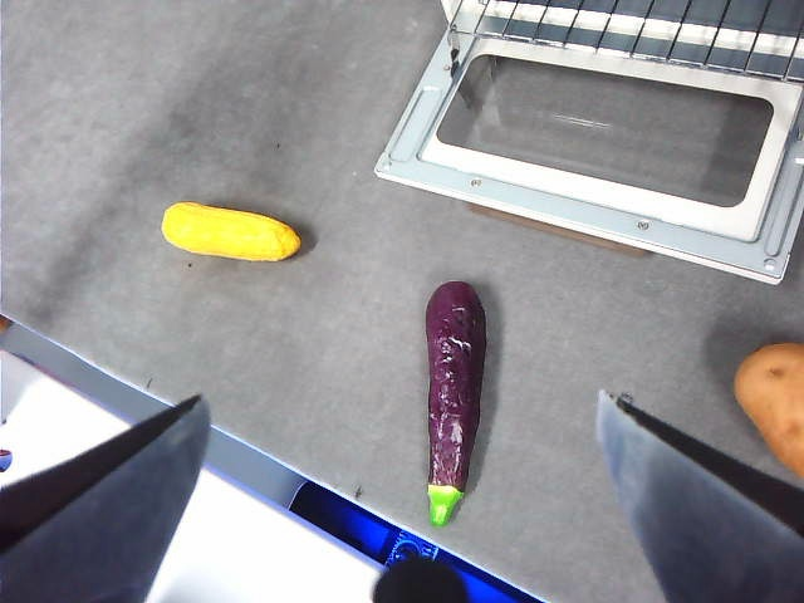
Question: Would a 100 millimeters advance of the TCP along its approach vector fall short of the eggplant? Answer yes or no.
Answer: Yes.

Question: By how much, and which way, is the eggplant off to the side of the gripper?
Answer: Best guess: 28 millimeters right.

Question: Tell me how much farther the gripper must advance to line up with the corn cob.
Answer: 352 millimeters ahead.

Question: Where is the corn cob left-right relative to the gripper fingers, and how far?
Answer: About 152 millimeters left, I think.

